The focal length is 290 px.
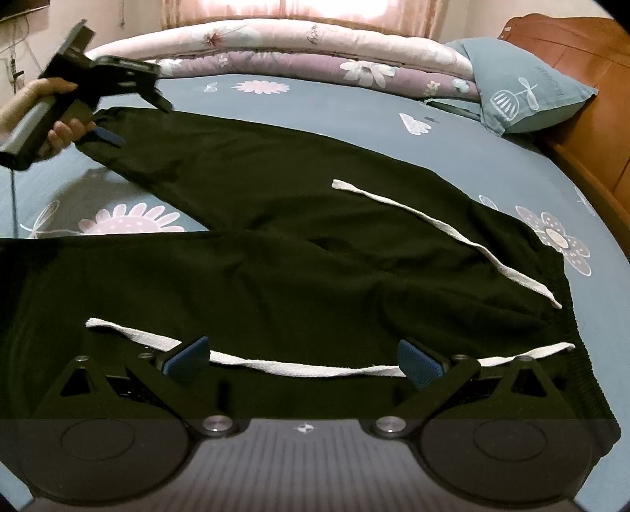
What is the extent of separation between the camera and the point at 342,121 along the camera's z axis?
499 mm

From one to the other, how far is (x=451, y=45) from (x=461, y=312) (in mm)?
1159

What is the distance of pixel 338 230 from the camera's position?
10.51 inches

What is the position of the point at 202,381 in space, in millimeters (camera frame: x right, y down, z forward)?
(-64, 69, 166)

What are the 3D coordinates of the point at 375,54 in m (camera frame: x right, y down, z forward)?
(0.213, -0.658, 0.708)

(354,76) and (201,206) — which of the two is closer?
(201,206)

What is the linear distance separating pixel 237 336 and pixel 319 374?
59mm

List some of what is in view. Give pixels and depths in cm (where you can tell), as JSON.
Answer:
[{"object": "blue flowered bedsheet", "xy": [354, 117], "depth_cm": 52.1}, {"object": "brown wooden headboard", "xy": [596, 126]}, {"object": "blue-grey pillow", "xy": [523, 91], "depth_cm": 54.5}]

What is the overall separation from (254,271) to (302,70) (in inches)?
31.81

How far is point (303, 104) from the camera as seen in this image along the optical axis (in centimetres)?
55.9

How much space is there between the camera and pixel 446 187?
325 mm

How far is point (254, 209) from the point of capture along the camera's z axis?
0.921 ft

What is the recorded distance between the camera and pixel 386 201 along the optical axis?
0.300 m

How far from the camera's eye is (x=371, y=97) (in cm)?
67.8

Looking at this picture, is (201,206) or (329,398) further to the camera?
(201,206)

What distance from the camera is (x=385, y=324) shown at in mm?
200

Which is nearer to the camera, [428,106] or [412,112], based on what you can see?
[412,112]

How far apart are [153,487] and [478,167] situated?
57.6 centimetres
